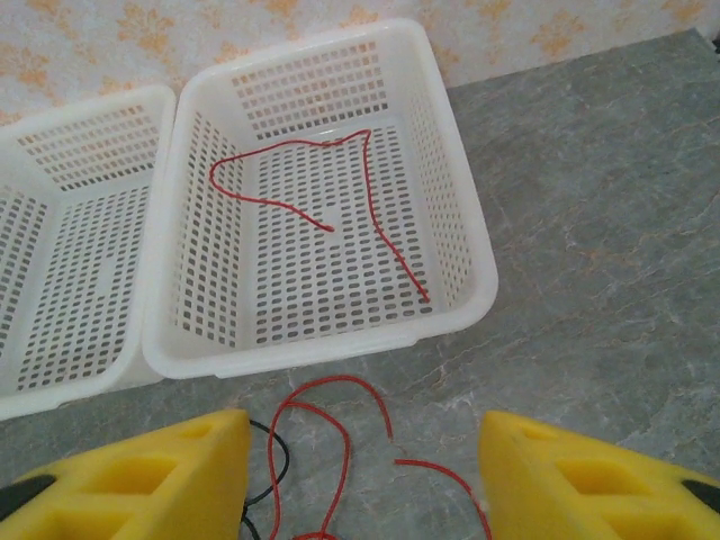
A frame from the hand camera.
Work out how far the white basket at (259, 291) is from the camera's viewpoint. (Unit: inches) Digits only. 17.5
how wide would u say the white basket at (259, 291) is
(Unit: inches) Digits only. 10.4
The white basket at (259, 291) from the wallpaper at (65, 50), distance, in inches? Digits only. 12.7
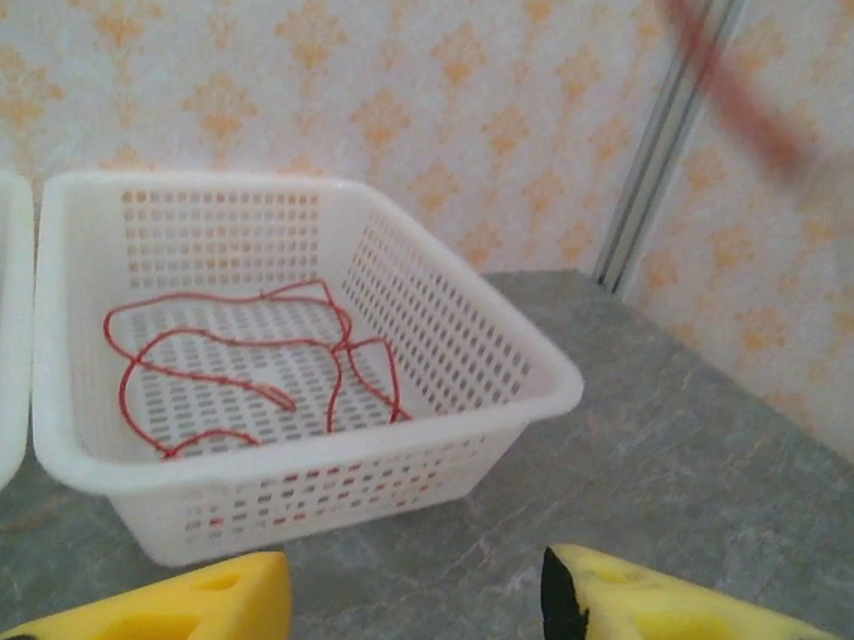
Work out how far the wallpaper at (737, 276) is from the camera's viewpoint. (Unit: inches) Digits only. 24.9
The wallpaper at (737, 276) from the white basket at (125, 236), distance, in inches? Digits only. 23.9
